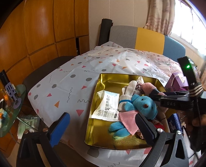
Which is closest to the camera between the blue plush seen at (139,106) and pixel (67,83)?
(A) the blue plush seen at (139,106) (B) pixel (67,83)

A

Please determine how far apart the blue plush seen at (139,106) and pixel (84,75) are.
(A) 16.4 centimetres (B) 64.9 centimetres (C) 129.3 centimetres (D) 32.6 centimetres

D

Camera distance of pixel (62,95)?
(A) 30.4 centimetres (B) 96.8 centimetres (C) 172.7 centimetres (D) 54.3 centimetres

A

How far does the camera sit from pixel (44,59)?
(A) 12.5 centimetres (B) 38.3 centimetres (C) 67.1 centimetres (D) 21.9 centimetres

C

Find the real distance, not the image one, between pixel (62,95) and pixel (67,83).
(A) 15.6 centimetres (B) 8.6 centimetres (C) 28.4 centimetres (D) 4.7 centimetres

B

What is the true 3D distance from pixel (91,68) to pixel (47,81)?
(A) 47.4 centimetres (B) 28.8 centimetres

B

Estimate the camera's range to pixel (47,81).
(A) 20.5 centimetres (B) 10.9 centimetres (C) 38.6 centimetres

C

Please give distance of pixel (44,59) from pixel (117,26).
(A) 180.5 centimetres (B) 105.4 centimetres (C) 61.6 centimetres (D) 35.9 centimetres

B

